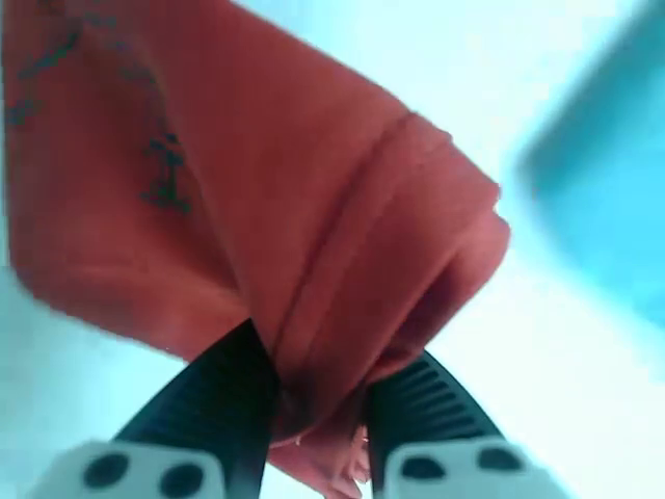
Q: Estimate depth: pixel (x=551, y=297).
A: Roughly 7.8 inches.
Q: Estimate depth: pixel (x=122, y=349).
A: Roughly 8.2 inches.
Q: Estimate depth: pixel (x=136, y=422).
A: Roughly 3.3 inches.
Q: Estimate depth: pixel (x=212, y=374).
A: Roughly 3.9 inches.
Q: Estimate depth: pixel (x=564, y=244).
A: Roughly 6.8 inches.
